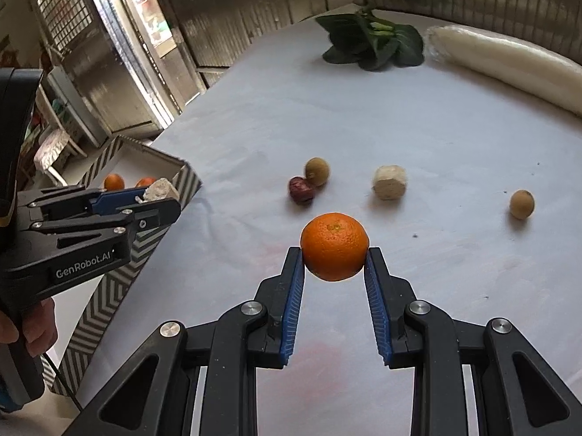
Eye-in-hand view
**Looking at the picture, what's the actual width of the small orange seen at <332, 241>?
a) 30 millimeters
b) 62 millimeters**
a

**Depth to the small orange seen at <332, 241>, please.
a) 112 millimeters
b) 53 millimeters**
a

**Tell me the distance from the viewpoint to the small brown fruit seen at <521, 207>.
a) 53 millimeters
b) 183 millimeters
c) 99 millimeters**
b

